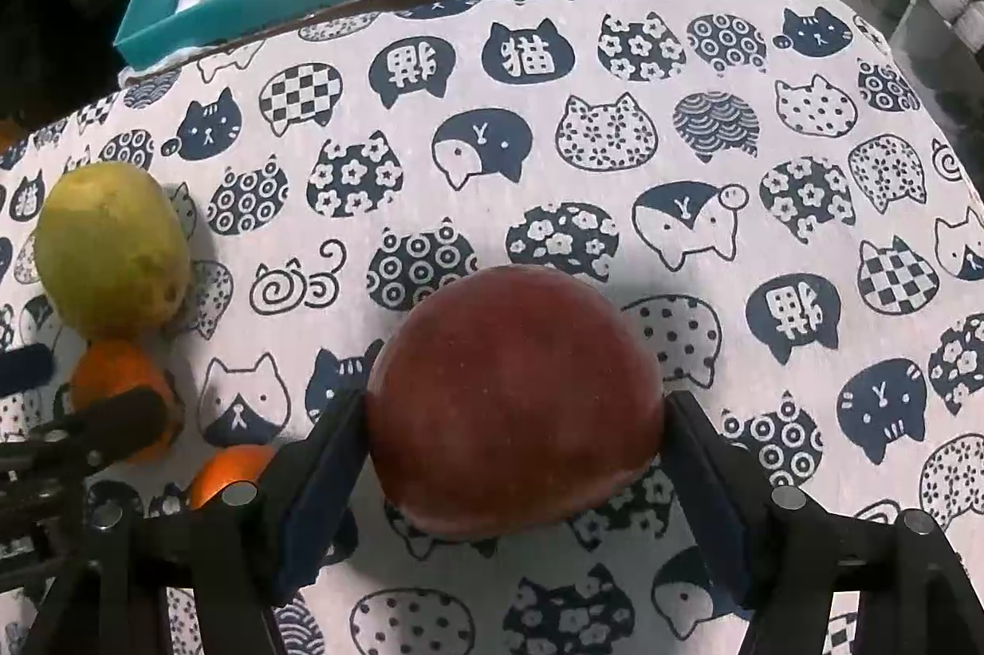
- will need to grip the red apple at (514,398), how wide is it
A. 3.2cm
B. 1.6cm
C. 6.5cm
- C
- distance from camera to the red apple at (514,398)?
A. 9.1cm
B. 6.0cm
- A
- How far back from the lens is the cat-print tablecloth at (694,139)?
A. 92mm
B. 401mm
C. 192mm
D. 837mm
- C
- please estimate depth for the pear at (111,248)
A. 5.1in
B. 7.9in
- A
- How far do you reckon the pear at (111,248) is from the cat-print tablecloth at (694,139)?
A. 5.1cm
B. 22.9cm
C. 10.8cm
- B
